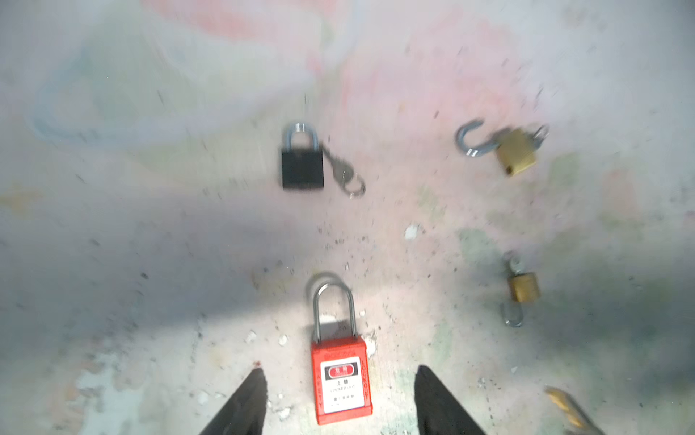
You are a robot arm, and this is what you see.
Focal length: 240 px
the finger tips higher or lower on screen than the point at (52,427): Higher
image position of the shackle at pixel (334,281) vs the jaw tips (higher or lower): Higher
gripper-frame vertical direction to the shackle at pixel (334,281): Down
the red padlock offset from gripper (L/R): Right 0.2 centimeters
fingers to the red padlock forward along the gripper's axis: 5.4 centimeters
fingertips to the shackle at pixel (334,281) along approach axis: 9.7 centimeters
